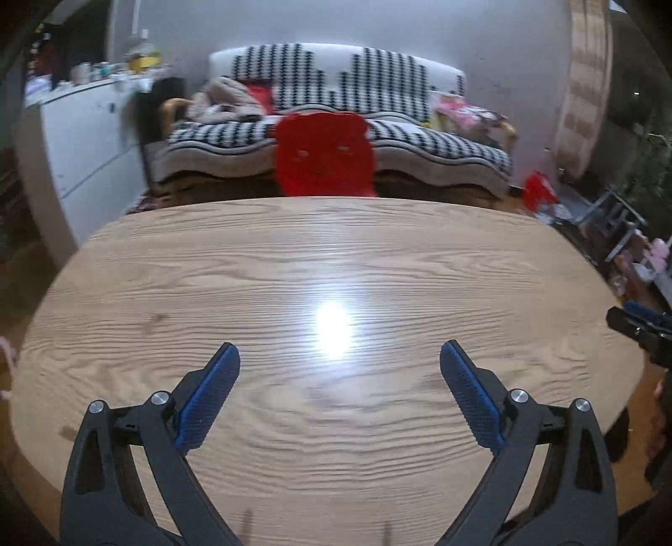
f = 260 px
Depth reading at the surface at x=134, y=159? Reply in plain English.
It's roughly 1.083 meters from the lens.
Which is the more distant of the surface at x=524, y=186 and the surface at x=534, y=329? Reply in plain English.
That's the surface at x=524, y=186.
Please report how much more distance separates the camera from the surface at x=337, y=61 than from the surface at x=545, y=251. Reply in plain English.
0.652 meters behind.
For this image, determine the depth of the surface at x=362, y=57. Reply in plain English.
Close to 1.084 meters.
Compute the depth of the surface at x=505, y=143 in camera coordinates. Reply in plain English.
About 0.988 meters.
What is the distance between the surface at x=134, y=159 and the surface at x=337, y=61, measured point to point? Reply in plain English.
Somewhere around 1.323 meters.
